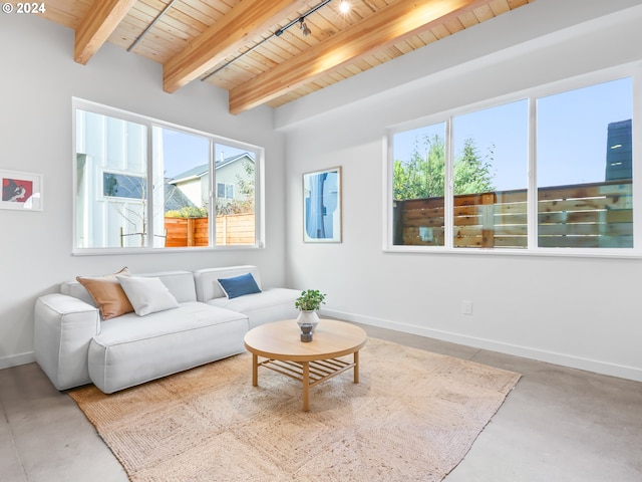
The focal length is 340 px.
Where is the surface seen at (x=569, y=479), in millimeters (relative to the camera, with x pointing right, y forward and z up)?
(1076, 1468, -1033)

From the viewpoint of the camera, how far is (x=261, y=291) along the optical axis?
4.07 m

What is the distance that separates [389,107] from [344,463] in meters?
3.47

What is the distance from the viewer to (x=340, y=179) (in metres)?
4.29

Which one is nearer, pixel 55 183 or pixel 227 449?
pixel 227 449

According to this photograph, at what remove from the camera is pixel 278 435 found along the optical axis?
1775 millimetres

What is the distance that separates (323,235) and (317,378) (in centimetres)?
242

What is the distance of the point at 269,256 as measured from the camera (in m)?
4.83

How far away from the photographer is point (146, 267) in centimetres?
357

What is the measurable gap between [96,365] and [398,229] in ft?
10.0

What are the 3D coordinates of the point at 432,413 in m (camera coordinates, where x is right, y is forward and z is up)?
(0.66, 2.01, -1.02)

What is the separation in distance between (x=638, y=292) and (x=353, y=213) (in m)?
2.67

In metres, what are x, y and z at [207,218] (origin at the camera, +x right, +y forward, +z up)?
(-1.41, 4.20, 0.28)

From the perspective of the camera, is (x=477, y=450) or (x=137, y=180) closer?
(x=477, y=450)

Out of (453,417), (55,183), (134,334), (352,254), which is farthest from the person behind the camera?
(352,254)

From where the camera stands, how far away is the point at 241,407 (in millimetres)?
2068

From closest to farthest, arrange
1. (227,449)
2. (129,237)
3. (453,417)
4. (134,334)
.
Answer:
(227,449) → (453,417) → (134,334) → (129,237)

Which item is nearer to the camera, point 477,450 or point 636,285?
point 477,450

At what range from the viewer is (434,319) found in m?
3.52

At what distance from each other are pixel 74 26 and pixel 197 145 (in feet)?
4.91

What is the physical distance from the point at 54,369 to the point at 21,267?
107 cm

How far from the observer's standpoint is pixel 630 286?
250cm

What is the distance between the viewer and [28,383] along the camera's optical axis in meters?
2.43
